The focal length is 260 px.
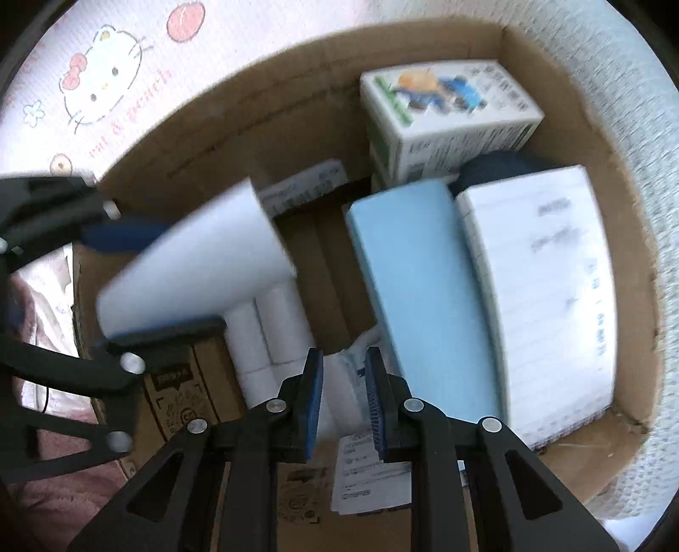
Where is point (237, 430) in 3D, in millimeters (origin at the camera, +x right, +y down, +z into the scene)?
(-31, 44, 65)

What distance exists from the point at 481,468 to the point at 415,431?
2.3 cm

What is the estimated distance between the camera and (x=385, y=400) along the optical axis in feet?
0.25

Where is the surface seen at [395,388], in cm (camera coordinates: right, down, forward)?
(1.8, 3.5, 8.4)

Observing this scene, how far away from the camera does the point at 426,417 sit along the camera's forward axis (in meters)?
0.07

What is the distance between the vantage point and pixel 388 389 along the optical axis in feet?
0.27

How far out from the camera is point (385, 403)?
2.93 inches

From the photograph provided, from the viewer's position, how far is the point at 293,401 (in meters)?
0.08

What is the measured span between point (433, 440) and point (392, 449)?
0.037 ft

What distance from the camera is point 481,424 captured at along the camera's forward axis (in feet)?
0.20

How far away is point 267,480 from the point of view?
0.04 m

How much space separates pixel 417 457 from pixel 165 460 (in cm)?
6.8

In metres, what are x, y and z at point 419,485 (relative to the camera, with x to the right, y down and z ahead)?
(0.018, 0.046, 0.045)

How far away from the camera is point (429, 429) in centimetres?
6.0

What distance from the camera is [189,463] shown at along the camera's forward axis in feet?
0.15
